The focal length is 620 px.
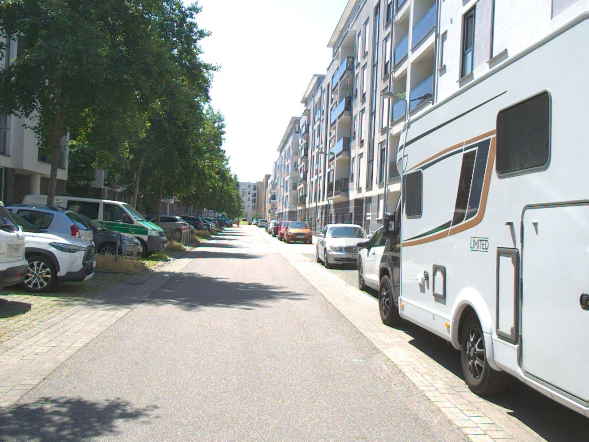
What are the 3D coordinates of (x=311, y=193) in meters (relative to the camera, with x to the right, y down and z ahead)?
(1.98, -3.02, 71.67)

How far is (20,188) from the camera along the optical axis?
106ft

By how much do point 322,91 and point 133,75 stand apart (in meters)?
50.0

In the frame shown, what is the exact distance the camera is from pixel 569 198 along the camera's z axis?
13.6 ft

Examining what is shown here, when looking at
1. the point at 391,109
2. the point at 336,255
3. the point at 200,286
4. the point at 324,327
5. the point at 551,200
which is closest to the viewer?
the point at 551,200

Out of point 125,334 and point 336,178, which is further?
point 336,178

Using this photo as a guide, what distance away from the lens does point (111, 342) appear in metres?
7.44

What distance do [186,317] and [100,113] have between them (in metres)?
8.92

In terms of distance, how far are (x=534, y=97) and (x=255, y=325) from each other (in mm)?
5452

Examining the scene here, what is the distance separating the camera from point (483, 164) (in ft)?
18.5

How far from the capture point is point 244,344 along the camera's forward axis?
25.0 feet

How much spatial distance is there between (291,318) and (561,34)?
20.8ft

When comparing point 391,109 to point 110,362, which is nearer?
point 110,362

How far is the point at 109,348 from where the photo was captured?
282 inches

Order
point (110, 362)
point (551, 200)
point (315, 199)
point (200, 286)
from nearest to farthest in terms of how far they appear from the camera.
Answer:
point (551, 200) < point (110, 362) < point (200, 286) < point (315, 199)

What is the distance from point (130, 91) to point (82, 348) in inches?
405

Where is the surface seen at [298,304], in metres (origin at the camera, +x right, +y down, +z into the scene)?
(0.08, 1.44, 11.23)

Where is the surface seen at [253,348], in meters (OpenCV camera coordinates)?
(-0.49, 1.44, 7.37)

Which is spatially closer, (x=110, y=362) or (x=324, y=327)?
(x=110, y=362)

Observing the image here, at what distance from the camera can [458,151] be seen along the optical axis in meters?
6.00

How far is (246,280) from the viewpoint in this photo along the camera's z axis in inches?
613

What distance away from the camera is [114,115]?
16.8 meters

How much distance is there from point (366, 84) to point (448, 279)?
115 ft
